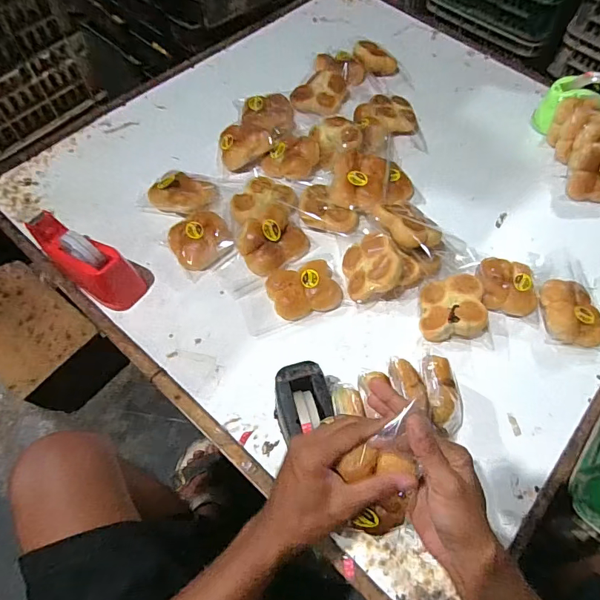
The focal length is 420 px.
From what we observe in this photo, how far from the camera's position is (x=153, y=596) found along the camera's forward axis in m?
0.387

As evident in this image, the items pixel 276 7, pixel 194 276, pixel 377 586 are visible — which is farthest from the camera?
pixel 276 7

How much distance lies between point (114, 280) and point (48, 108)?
51.2 cm

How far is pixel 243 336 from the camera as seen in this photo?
29.11 inches

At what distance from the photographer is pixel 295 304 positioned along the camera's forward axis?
741 millimetres

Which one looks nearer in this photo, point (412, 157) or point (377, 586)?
point (377, 586)

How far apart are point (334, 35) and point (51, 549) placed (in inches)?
50.35

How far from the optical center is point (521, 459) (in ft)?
1.939

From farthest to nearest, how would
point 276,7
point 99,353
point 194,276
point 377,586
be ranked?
point 276,7 > point 99,353 > point 194,276 > point 377,586

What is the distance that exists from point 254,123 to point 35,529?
766 millimetres

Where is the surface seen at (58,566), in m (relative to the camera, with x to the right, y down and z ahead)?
(-0.214, 0.240, 0.391)

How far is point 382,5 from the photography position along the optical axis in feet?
4.049

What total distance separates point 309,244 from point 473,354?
1.192 feet

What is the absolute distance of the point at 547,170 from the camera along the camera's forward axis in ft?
3.022

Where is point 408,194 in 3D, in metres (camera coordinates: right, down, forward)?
(0.229, -0.220, 0.870)

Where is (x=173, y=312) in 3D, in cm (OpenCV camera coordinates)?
(-22.2, 2.4, 77.6)

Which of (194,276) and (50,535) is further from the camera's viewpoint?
(194,276)

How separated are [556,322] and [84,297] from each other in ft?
2.715

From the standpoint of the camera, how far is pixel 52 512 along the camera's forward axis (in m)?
0.400

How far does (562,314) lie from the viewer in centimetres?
66.1

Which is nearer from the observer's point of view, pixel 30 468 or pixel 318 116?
pixel 30 468

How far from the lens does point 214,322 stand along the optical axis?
75.7cm

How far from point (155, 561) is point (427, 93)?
111.7 centimetres
